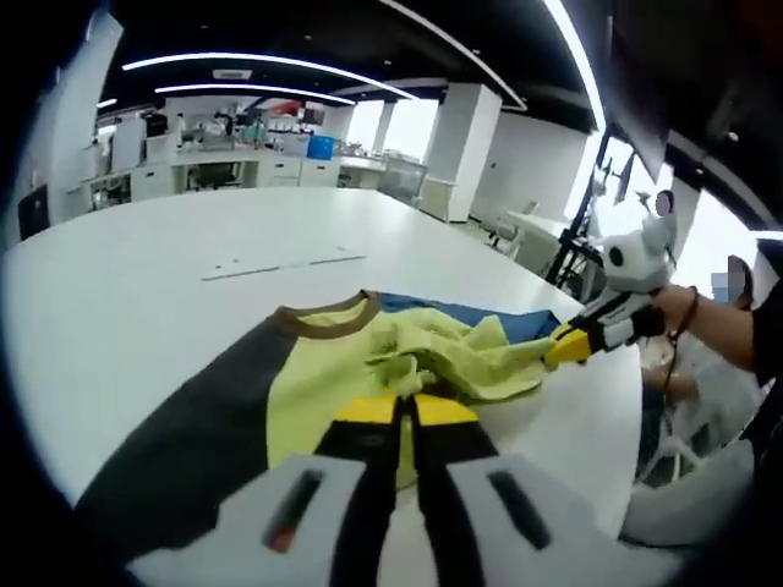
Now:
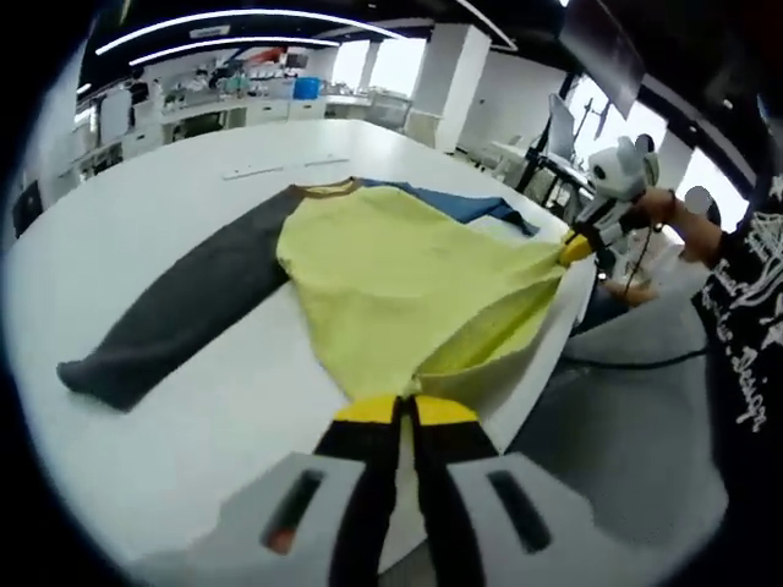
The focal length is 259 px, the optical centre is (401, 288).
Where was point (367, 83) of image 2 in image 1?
[381, 146]
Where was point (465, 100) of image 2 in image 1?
[478, 166]
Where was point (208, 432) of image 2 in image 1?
out of view
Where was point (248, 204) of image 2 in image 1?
[223, 337]
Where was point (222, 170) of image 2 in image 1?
[202, 257]
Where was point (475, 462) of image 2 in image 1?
on the gripper
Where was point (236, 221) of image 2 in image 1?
[202, 374]
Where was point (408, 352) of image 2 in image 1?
out of view
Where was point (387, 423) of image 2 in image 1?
on the gripper
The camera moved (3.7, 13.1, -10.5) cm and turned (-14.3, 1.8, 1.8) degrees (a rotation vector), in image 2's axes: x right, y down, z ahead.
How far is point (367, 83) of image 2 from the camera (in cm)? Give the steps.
Same point in image 1: (381, 146)
Lens distortion: too large to triangulate
Depth by eye ≈ 482.0 cm
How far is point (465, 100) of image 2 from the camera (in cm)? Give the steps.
Same point in image 1: (478, 166)
Lens distortion: too large to triangulate
Depth by eye ≈ 367.3 cm
